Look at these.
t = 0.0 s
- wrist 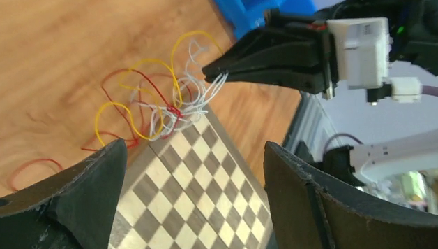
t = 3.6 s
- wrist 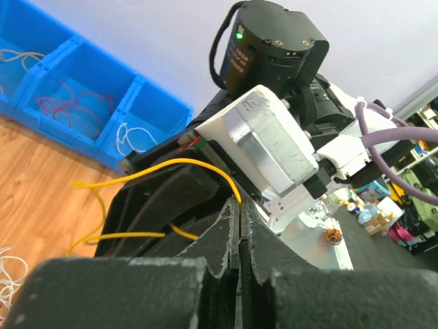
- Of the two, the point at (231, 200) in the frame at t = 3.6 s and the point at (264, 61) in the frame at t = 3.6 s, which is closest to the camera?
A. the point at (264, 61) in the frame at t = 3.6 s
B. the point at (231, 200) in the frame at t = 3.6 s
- B
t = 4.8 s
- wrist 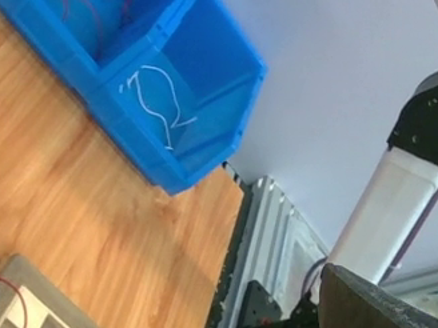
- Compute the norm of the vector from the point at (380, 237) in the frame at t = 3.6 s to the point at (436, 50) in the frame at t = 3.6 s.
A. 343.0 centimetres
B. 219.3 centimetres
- A
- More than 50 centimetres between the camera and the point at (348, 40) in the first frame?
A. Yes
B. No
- B
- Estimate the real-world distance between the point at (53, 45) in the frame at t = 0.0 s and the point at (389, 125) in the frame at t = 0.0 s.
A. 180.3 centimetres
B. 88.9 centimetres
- B
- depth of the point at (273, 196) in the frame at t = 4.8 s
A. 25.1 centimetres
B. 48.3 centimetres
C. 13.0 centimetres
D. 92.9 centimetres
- D
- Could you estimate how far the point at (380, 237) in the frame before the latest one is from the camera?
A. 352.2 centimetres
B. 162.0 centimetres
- A
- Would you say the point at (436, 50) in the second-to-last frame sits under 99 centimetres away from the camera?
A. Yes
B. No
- A
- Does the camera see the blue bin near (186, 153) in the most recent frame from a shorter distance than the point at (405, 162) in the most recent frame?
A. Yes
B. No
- B
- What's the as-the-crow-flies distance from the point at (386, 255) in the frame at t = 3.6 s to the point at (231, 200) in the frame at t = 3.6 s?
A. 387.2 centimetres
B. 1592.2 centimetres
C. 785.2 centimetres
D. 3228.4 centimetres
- A
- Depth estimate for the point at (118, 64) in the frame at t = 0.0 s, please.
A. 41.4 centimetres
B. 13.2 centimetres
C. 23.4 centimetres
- A
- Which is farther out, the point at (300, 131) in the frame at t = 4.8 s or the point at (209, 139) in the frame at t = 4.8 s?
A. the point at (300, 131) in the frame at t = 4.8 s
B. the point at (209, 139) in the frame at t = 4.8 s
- A
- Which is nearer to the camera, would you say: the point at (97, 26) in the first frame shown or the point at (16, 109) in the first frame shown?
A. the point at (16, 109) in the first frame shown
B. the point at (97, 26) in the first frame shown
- A
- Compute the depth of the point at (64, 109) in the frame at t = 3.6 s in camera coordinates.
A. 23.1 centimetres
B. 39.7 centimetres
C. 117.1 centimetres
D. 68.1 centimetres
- D
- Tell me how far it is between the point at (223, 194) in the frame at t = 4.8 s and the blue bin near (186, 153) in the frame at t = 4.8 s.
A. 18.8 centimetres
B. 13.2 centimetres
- B
